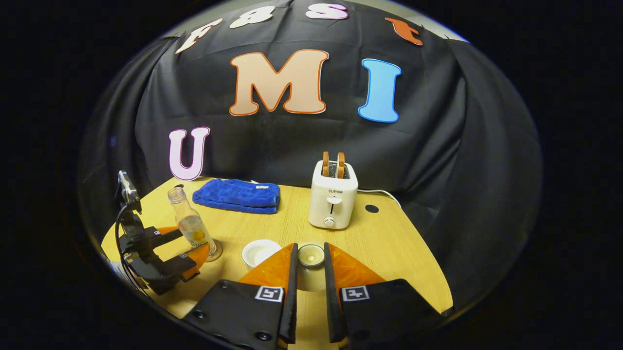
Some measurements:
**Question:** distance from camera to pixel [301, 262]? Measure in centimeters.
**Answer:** It's about 12.0 cm away.

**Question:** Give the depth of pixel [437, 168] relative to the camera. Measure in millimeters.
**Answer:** 526 mm.

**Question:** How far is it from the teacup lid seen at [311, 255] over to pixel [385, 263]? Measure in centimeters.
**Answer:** Around 30.1 cm, point to point.

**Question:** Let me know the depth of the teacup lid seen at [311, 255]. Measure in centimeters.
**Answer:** Around 12.9 cm.

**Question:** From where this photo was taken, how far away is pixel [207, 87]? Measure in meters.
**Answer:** 0.462 m.

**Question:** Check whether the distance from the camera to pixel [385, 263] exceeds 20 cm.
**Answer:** Yep

